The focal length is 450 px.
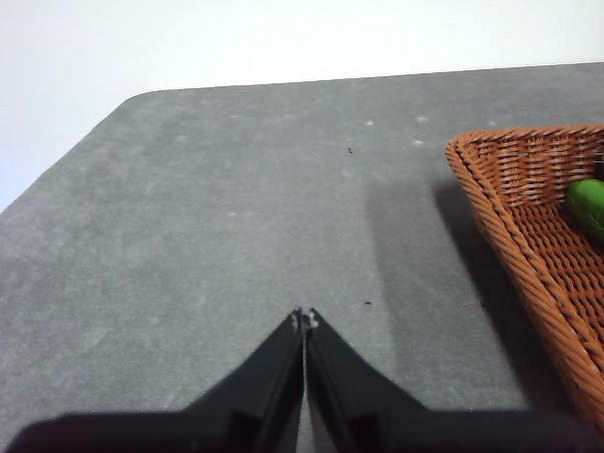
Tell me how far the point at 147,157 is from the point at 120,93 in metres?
0.287

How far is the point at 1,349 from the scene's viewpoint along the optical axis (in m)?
0.286

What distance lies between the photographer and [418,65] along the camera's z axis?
70.9 centimetres

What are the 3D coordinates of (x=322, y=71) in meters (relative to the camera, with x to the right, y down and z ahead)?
(0.031, -0.242, 0.716)

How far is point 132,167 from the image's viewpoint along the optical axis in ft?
1.631

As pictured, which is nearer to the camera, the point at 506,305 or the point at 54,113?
the point at 506,305

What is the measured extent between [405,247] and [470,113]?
0.968 ft

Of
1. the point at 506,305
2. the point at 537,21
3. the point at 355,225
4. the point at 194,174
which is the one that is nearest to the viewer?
the point at 506,305

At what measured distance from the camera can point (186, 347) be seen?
27.7cm

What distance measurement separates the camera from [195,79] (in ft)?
2.388

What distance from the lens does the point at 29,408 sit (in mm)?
248

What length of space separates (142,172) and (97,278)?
0.576 ft

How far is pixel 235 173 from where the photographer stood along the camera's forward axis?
0.468 meters

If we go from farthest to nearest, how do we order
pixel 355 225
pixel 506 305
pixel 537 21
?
pixel 537 21 > pixel 355 225 > pixel 506 305

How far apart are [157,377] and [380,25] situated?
1.974ft

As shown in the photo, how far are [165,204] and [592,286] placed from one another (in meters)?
0.343

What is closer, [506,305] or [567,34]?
[506,305]

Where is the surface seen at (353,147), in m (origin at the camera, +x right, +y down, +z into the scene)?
(0.056, -0.087, 0.503)

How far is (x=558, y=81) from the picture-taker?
63.7cm

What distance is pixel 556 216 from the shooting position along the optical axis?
34.5 centimetres

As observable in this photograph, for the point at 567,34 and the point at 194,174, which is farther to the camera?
the point at 567,34

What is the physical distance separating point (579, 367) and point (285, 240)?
0.230 metres

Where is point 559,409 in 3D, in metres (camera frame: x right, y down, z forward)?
(0.128, 0.091, 0.225)
